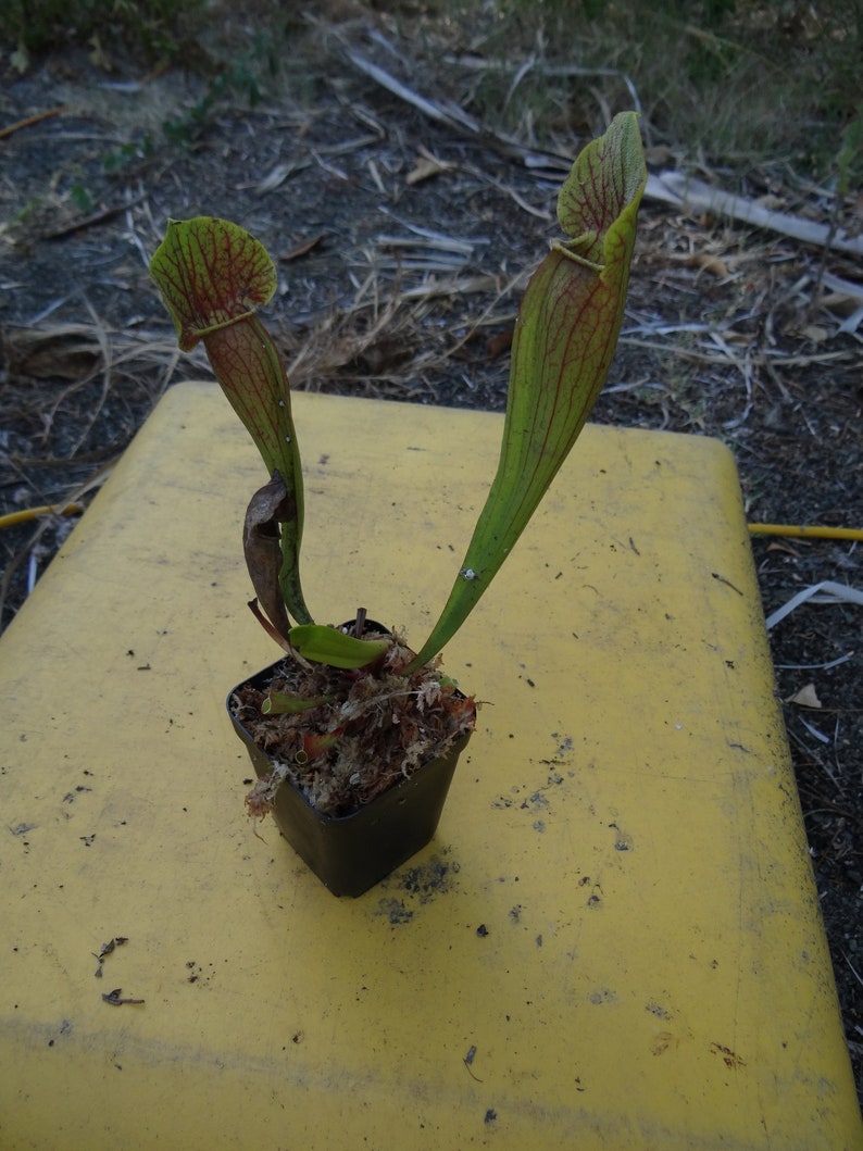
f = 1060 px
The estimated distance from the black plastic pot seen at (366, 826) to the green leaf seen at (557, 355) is 203 millimeters.
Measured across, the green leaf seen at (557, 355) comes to 32 millimeters.
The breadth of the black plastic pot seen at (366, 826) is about 77 millimeters.
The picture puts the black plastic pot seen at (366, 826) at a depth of 429 millimeters.
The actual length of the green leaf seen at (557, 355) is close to 200 millimeters.
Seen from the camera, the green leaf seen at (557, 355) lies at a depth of 352 millimeters.
